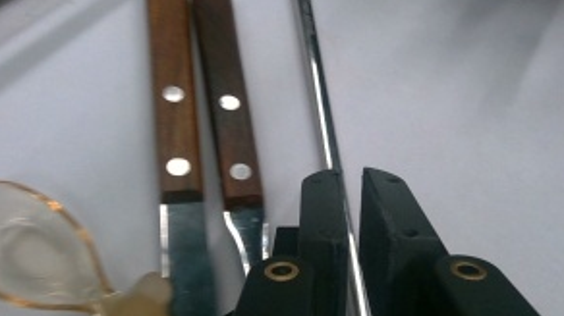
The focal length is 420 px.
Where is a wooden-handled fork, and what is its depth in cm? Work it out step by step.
Pixel: (223, 91)
Edges: (213, 129), (251, 124)
Apparent size = √((251 - 213)² + (129 - 124)²) = 38 px
True size ≈ 1.3 cm
Distance = focal length × true size / apparent size = 420 × 1.3 / 38 = 14.4 cm
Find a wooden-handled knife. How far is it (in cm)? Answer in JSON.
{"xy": [172, 81], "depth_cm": 14.3}
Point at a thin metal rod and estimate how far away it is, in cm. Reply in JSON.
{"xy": [317, 72], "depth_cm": 16.9}
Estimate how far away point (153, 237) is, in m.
0.130
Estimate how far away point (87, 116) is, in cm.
14.4
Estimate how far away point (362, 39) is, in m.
0.183
